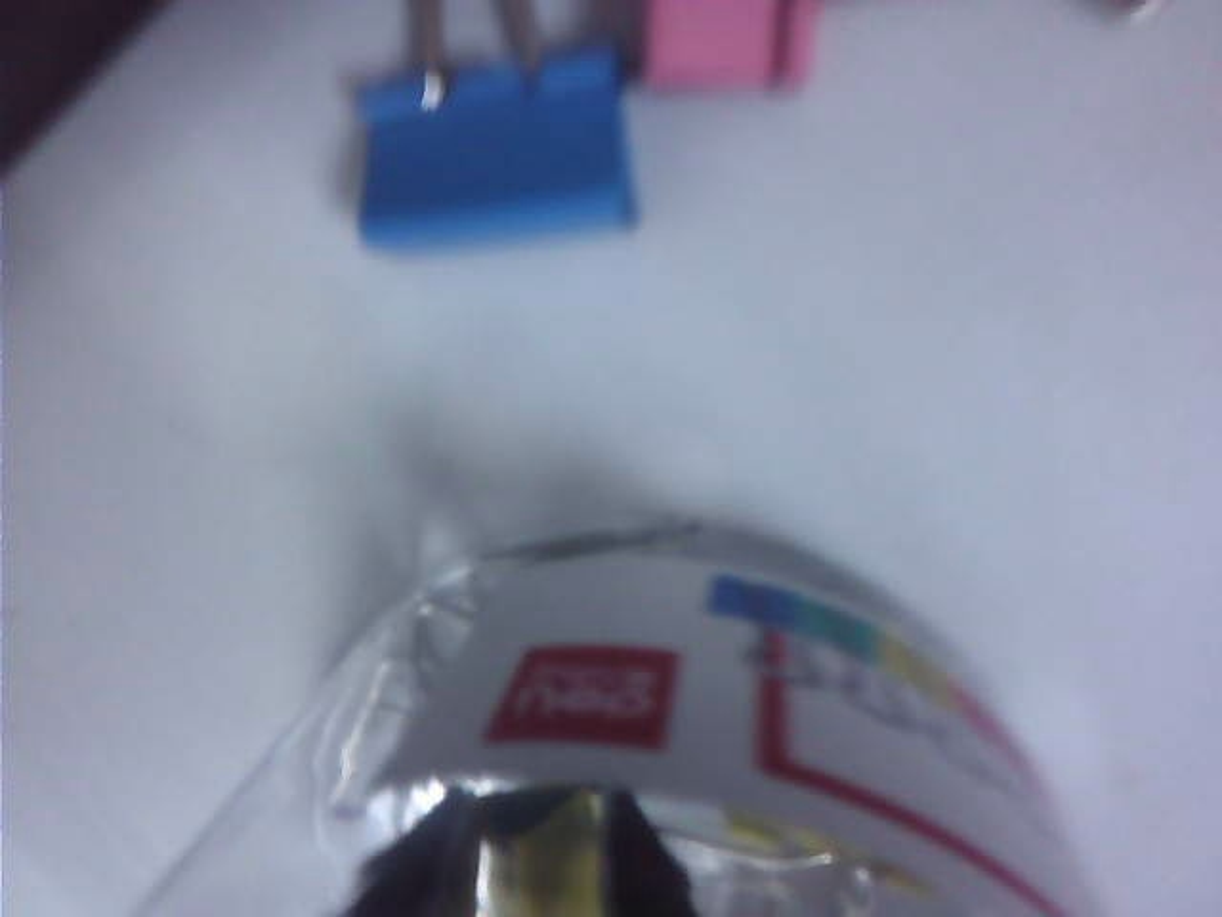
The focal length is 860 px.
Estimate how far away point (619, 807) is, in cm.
8.8
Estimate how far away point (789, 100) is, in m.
0.081
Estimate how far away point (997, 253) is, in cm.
8.4
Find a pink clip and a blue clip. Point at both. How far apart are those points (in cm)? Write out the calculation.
Pink clip: at (701, 42), depth ≈ 7.4 cm
Blue clip: at (489, 151), depth ≈ 8.0 cm
Offset across the image ≈ 2.0 cm
Depth offset = 8.0 - 7.4 = 0.6 cm
Straight-line distance = √(offset across the image² + depth offset²) = √(2.0² + 0.6²) = 2.1 cm
